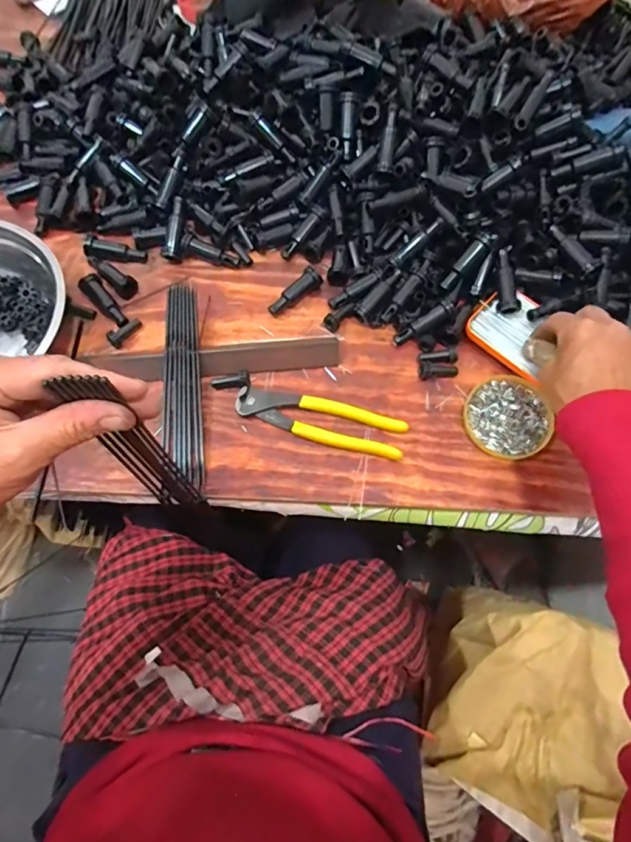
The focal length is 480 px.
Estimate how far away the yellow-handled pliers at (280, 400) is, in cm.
46.4
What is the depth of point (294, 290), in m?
0.507
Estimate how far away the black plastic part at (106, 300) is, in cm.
51.4
